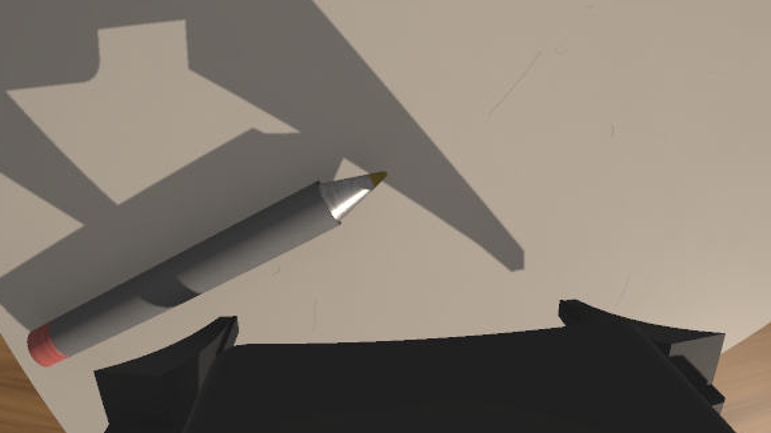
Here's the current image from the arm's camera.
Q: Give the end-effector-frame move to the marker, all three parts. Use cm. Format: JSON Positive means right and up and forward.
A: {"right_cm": -4.8, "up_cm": 1.5, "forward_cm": -0.4}
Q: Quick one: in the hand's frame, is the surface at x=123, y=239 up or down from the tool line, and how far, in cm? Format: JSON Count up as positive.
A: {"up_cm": 1.8}
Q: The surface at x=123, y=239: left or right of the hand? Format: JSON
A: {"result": "left"}
